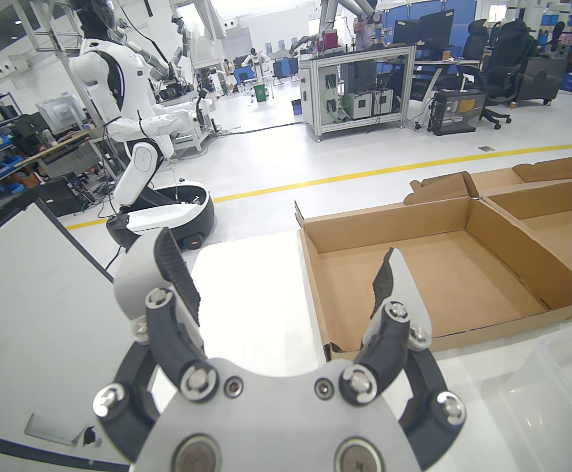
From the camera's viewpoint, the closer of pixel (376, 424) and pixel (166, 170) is pixel (376, 424).
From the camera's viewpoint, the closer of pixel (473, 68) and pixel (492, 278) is pixel (492, 278).
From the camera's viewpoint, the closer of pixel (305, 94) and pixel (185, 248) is pixel (185, 248).
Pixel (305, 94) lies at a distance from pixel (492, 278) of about 3.24 m.
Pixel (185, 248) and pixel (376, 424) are 1.71 m apart.
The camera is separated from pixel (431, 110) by 2.66 m.
